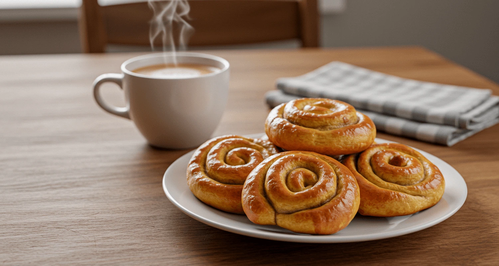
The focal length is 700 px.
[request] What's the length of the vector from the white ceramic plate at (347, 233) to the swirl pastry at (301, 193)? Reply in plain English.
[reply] The straight-line distance between the white ceramic plate at (347, 233) and the swirl pastry at (301, 193) is 43 mm.
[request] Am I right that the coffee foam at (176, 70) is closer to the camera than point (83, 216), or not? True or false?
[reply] false
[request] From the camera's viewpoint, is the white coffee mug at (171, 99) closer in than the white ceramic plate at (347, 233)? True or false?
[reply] false
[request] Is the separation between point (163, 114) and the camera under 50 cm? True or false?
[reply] false
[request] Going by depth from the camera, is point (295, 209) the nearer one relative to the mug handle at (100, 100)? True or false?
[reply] true
